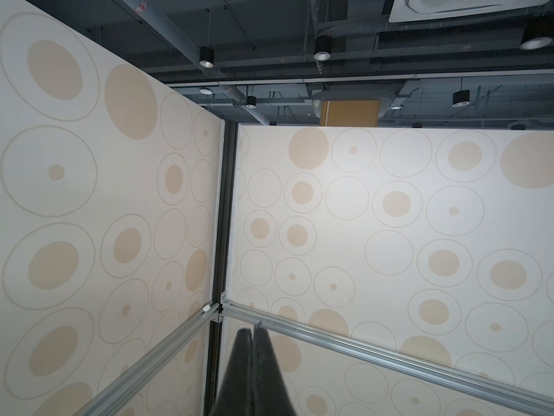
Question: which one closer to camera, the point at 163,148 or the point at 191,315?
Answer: Going with the point at 163,148.

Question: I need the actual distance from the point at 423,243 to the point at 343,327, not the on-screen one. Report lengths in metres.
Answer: Roughly 0.280 m.

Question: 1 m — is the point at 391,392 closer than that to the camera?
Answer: yes

